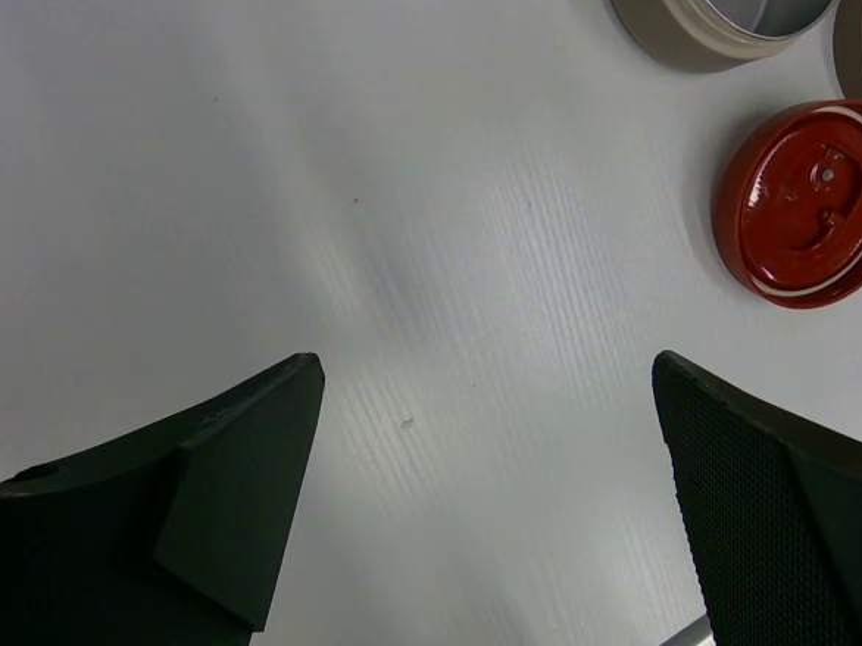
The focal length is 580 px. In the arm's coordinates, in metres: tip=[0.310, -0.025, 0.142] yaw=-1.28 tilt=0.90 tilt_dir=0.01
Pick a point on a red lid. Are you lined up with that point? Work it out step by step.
Red lid: pixel (815, 197)
Where the gripper would land, going straight down: (398, 329)
Error right in the image ≈ 0.239 m
Error up in the image ≈ 0.068 m
Image right, in the arm's axes = (cos(yaw), sin(yaw)) = (cos(-1.28), sin(-1.28)) = (0.287, -0.958)
Image up, in the arm's axes = (-sin(yaw), cos(yaw)) = (0.958, 0.287)
Move = error right × image right + error up × image up = 0.239 × (0.287, -0.958) + 0.068 × (0.958, 0.287) = (0.134, -0.209) m
Goal = tip + move = (0.310, -0.025) + (0.134, -0.209) = (0.444, -0.234) m
Length of the move = √(0.134² + (-0.209)²) = 0.248 m
Lined up (within 0.02 m)? 0.248 ≥ 0.02, so no
